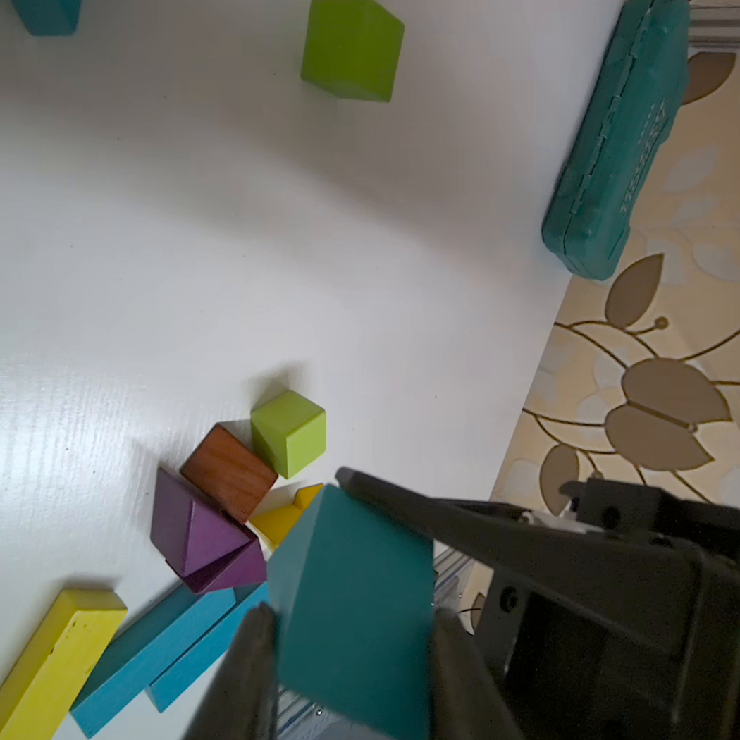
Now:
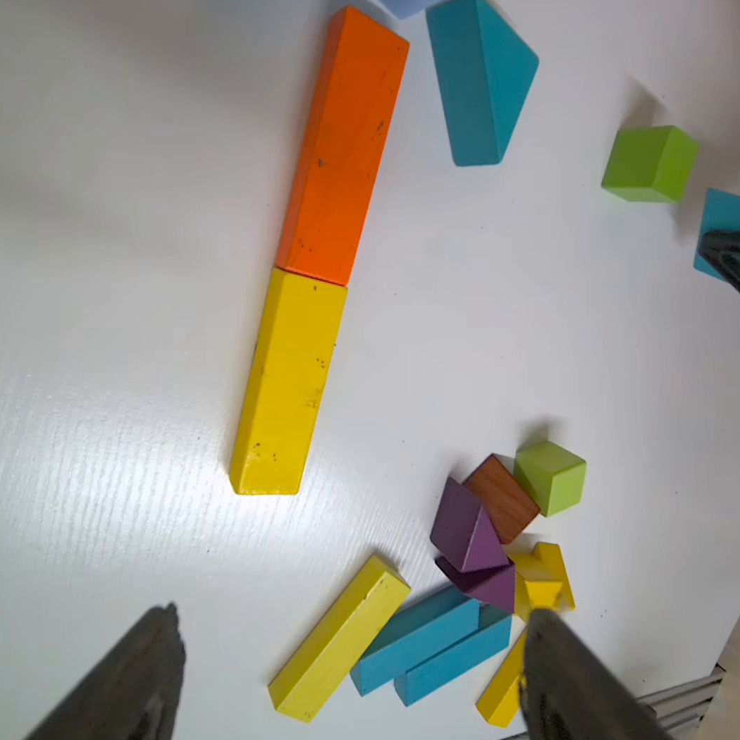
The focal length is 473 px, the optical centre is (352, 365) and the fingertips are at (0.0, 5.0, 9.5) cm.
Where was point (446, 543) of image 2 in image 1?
[169, 543]
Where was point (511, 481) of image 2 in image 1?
[242, 450]
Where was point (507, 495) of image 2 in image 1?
[239, 468]
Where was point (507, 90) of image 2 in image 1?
out of view
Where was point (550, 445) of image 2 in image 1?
[291, 395]
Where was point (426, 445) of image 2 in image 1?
[109, 442]
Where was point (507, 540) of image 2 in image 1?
[244, 515]
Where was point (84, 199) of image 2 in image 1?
out of view
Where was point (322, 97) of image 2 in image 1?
out of view
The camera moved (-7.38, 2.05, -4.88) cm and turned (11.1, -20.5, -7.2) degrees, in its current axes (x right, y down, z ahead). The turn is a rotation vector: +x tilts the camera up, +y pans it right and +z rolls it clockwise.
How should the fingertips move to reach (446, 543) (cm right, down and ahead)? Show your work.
Same point in image 1: (169, 543)
Lens distortion: small
Without the rotation = (169, 543) rotated by (-11.1, 20.5, 7.2) degrees = (312, 623)
Shift in x = 312 − 446 = -134 px
Pixels from centre = 312 − 352 = -40 px
Depth = (focal length × move right − pixels from centre × move ahead) ÷ shift = (473 × (-7.38) − (-40) × (-4.88)) ÷ (-134) = (-3490.74 − 195.2) ÷ (-134) = -3685.94 ÷ (-134) = 27.5 cm
Right of the camera ≈ 5.5 cm
Down from the camera ≈ 9.7 cm
Offset = (right, down, depth) − fingertips = (5.5, 9.7, 27.5) − (0.0, 5.0, 9.5) = (5.5, 4.7, 18.0) cm
If I closed now, would that point be between the fingertips? no
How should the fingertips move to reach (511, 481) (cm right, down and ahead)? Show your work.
Same point in image 1: (242, 450)
Lens distortion: small
Without the rotation = (242, 450) rotated by (-11.1, 20.5, 7.2) degrees = (396, 542)
Shift in x = 396 − 511 = -115 px
Pixels from centre = 396 − 352 = 44 px
Depth = (focal length × move right − pixels from centre × move ahead) ÷ shift = (473 × (-7.38) − 44 × (-4.88)) ÷ (-115) = (-3490.74 − (-214.72)) ÷ (-115) = -3276.02 ÷ (-115) = 28.5 cm
Right of the camera ≈ 9.6 cm
Down from the camera ≈ 6.5 cm
Offset = (right, down, depth) − fingertips = (9.6, 6.5, 28.5) − (0.0, 5.0, 9.5) = (9.6, 1.5, 19.0) cm
If I closed now, would that point be between the fingertips? no
